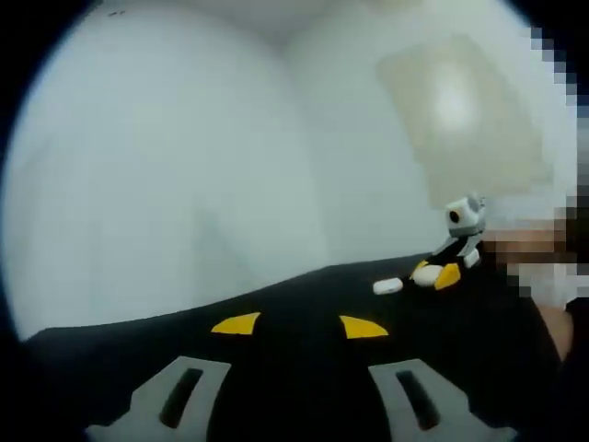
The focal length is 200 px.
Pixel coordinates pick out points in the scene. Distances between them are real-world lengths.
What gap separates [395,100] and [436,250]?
0.66 meters

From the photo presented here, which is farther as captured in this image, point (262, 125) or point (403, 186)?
point (262, 125)

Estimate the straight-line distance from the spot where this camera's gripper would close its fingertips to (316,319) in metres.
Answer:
0.20

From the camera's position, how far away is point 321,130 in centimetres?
86.9

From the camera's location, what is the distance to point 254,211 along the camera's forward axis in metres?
0.68

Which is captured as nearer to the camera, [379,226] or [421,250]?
[421,250]

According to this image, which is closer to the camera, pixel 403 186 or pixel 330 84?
pixel 403 186

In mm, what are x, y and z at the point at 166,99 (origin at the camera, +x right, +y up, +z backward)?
(-483, 454, -462)

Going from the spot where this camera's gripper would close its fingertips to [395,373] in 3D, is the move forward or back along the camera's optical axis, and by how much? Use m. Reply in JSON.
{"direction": "back", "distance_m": 0.077}

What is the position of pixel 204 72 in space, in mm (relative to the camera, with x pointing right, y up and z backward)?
(-417, 672, -572)

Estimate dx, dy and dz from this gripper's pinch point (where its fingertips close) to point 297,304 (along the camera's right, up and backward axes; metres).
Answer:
(-0.003, -0.116, -0.270)

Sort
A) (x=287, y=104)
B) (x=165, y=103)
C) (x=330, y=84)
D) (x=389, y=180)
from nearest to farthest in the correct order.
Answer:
(x=165, y=103), (x=389, y=180), (x=330, y=84), (x=287, y=104)

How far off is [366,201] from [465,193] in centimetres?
41.1

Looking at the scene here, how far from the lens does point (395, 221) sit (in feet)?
2.28

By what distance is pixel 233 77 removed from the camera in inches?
26.56

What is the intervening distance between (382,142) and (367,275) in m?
0.53

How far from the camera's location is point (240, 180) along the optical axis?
0.66m

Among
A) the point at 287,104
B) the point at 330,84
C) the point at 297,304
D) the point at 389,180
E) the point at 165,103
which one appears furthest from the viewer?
the point at 287,104

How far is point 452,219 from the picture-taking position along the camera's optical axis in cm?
27.1

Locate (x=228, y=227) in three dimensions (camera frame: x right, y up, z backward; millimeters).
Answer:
(-231, -5, -601)

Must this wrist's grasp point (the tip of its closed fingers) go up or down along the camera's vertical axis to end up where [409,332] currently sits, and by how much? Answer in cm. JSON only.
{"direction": "down", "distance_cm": 7.1}

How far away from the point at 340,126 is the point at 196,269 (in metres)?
0.82

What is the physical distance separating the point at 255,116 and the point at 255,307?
74.6 cm

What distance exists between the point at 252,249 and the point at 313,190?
43.0 cm

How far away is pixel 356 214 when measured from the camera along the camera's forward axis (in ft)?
2.65

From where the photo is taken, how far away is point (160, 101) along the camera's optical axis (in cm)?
44.7

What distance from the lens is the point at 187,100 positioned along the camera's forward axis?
52.4cm
